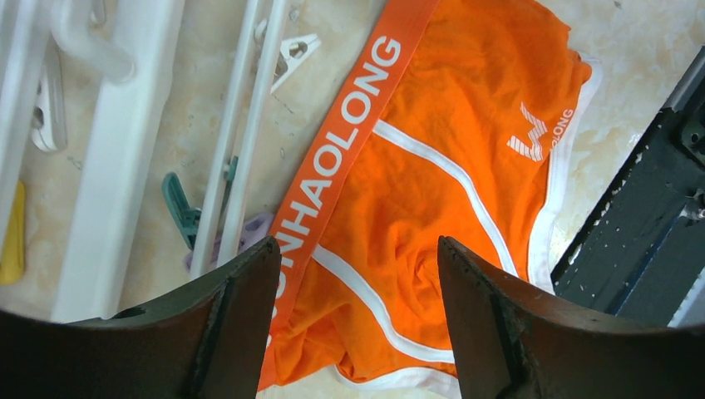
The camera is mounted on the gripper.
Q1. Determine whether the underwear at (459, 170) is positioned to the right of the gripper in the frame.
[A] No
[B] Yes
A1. [B]

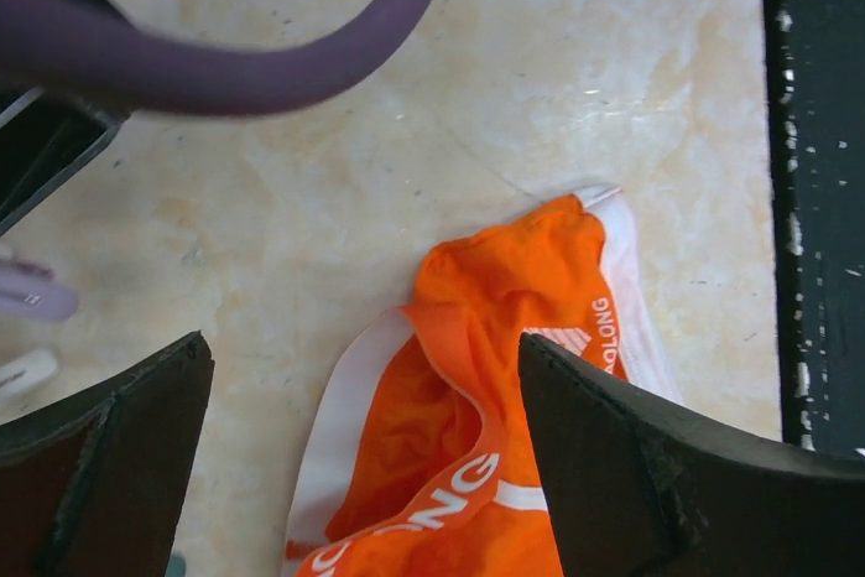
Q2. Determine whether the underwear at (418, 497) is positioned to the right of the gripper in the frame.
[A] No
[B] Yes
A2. [B]

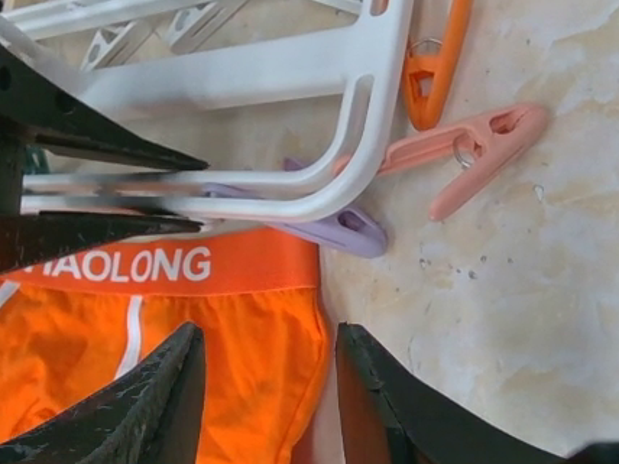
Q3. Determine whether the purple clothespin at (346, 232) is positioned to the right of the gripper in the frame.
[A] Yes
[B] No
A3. [A]

